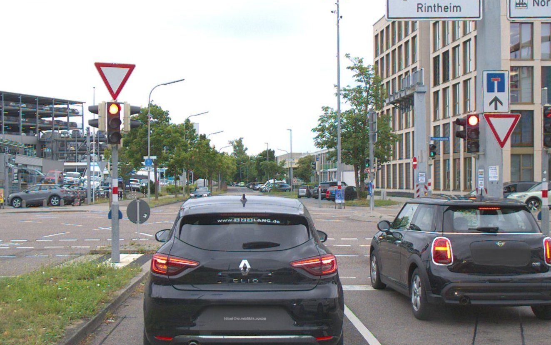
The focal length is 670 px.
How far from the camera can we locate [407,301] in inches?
366

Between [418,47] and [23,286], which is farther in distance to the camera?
[418,47]

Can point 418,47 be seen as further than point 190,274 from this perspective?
Yes

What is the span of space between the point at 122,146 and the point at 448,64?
33.7 metres

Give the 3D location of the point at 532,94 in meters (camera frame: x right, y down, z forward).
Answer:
(21.73, -6.29, 57.74)

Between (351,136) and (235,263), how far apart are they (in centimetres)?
5291

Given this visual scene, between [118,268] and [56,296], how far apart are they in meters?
3.21

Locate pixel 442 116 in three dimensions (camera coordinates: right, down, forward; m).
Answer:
(17.35, -5.58, 70.87)

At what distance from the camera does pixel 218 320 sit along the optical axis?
5285 mm

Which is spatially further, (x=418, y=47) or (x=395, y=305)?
(x=418, y=47)

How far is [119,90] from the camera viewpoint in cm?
1365

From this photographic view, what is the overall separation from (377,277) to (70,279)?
4.67 meters

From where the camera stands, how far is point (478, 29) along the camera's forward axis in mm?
15198

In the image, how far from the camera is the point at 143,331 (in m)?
7.16

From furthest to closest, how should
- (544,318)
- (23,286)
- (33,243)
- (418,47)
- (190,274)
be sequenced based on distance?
1. (418,47)
2. (33,243)
3. (23,286)
4. (544,318)
5. (190,274)

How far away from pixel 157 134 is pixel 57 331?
4858 centimetres

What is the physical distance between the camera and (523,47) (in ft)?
191

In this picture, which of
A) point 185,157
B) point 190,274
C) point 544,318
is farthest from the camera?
point 185,157

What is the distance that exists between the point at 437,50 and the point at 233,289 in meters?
70.3

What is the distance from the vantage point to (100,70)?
13.5 meters

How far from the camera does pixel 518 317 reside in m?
8.16

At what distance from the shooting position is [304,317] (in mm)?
5227

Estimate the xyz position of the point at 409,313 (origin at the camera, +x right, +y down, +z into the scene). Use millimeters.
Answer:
(1662, 1670, 8407)
